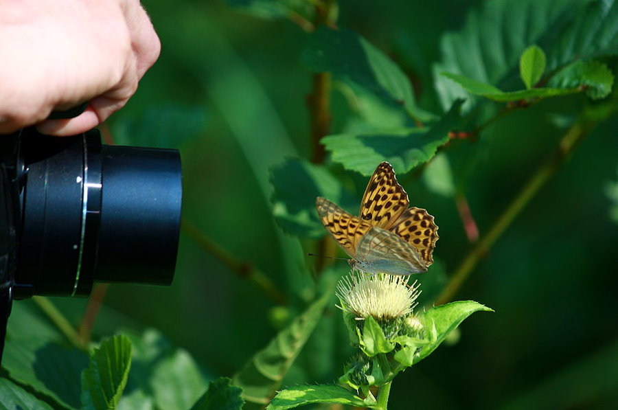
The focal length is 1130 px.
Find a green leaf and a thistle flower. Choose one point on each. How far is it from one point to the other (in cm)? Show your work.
Green leaf: at (393, 145), depth ≈ 53.8 cm
Thistle flower: at (377, 295), depth ≈ 47.4 cm
Offset across the image ≈ 6.7 cm
Depth offset = 53.8 - 47.4 = 6.4 cm
Distance = √(offset across the image² + depth offset²) = √(6.7² + 6.4²) = 9.3 cm
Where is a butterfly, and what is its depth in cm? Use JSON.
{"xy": [383, 228], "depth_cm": 49.9}
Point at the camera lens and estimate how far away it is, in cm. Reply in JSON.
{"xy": [95, 215], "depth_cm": 48.1}
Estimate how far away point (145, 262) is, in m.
0.489
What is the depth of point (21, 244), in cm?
47.4
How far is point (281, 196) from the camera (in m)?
0.585
